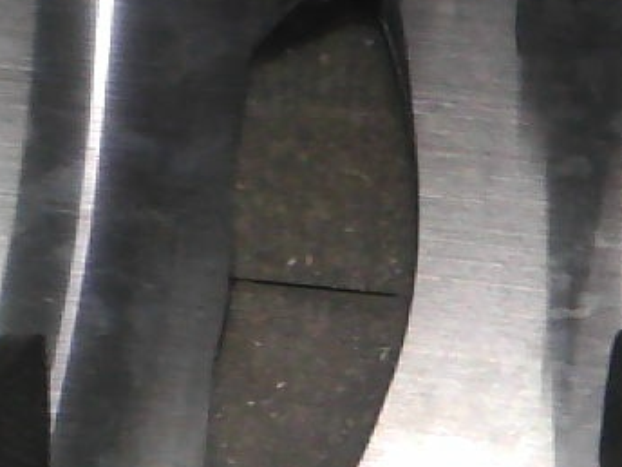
(1) Give the depth of the surface at column 416, row 310 relative to the camera.
Solution: approx. 193 mm
(2) Depth of the surface at column 31, row 93 from the viewer?
Solution: approx. 188 mm
(3) Camera distance of the surface at column 577, row 283?
Solution: approx. 191 mm
(4) Depth estimate for the surface at column 85, row 51, please.
Solution: approx. 185 mm
(5) From the camera, how far is the surface at column 212, row 415?
Solution: approx. 187 mm
(6) Find the distance between the surface at column 53, row 123 and the camera.
Solution: approx. 190 mm
(7) For the log: distance between the surface at column 212, row 415 and the surface at column 31, row 93?
Solution: approx. 77 mm
(8) What's the depth of the surface at column 514, row 286 in this frame?
Solution: approx. 192 mm
